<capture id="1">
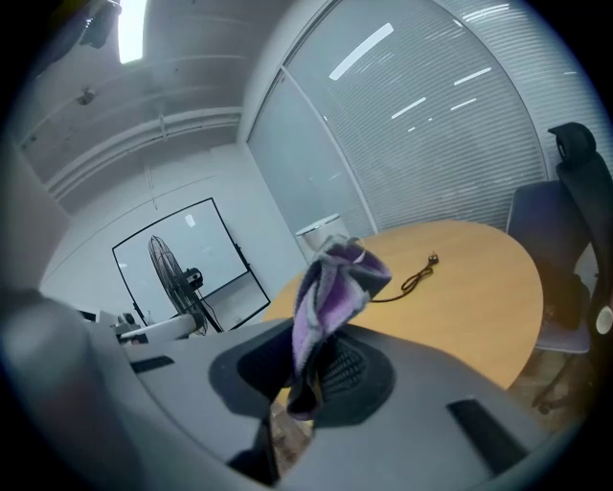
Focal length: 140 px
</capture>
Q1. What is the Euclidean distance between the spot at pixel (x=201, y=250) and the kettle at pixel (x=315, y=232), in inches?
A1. 57.0 inches

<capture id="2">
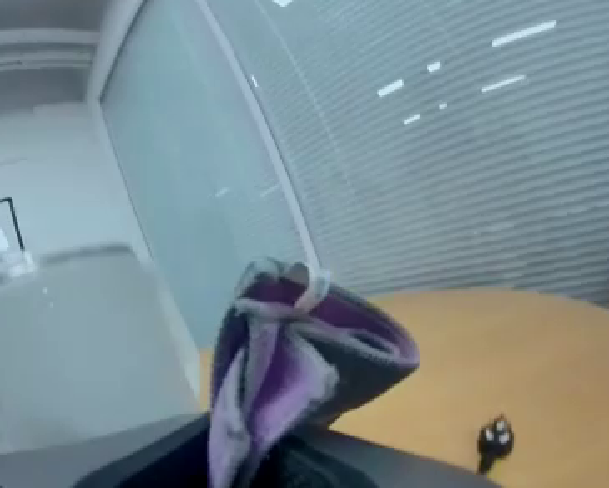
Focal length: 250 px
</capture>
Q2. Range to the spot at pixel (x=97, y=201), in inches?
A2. 51.7 inches

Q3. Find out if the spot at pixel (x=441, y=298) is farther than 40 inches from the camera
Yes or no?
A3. no

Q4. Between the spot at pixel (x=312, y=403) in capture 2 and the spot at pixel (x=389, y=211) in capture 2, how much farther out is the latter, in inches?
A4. 24.4 inches

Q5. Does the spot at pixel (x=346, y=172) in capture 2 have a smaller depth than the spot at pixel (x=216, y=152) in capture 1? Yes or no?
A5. yes

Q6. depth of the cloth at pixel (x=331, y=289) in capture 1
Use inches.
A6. 2.8 inches

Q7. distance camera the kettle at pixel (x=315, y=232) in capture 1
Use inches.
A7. 13.4 inches

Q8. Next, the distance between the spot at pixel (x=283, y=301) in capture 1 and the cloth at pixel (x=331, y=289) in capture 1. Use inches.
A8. 25.9 inches

